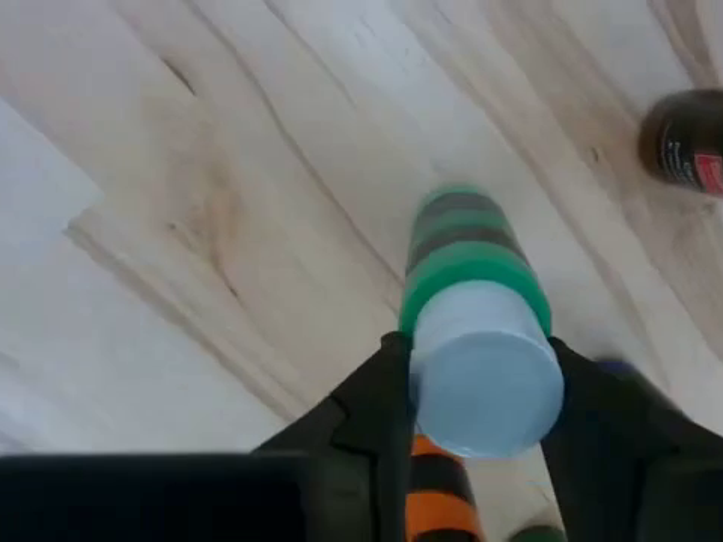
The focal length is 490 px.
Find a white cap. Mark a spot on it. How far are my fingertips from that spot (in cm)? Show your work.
Where the fingertips would meet: pixel (479, 358), depth: about 10.9 cm
White cap: pixel (487, 375), depth: about 8.2 cm
Forward = object depth - fingertip depth = 8.2 - 10.9 = -2.7 cm
Right of the fingertips: about -0.1 cm
Down from the fingertips: about -0.2 cm
Straight-line distance = sqrt(forward^2 + right^2 + down^2) = sqrt((-2.7)^2 + (-0.1)^2 + (-0.2)^2) = 2.7 cm
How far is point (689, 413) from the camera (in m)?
0.216
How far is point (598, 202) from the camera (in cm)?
18.1
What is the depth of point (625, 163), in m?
0.177
